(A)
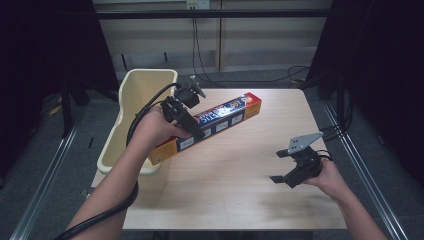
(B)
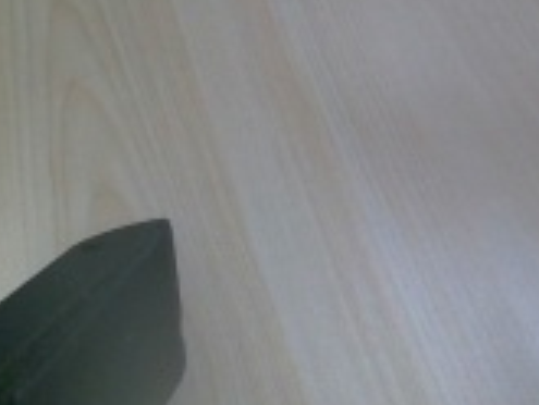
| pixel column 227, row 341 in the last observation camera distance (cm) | 19.4 |
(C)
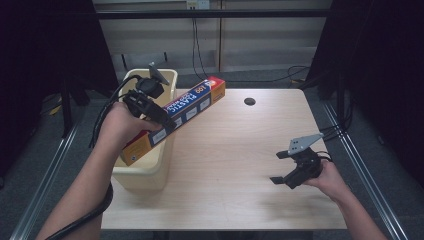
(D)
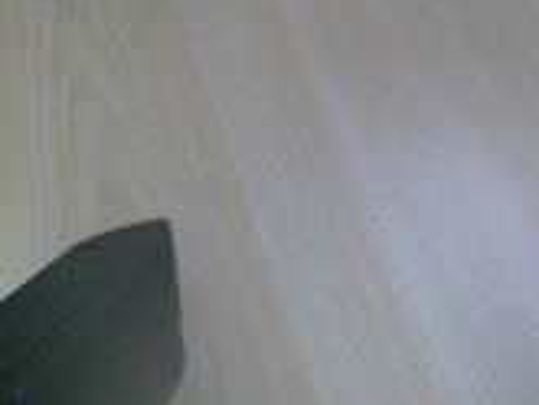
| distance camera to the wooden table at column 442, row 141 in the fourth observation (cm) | 20.3 |
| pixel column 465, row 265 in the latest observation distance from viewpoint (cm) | 18.4 |
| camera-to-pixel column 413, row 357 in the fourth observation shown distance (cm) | 17.6 |
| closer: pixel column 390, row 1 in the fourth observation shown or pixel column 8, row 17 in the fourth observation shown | pixel column 390, row 1 in the fourth observation shown |
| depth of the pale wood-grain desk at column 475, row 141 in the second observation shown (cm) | 20.3 |
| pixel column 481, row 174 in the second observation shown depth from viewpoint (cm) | 19.8 |
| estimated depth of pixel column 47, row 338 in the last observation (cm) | 7.5 |
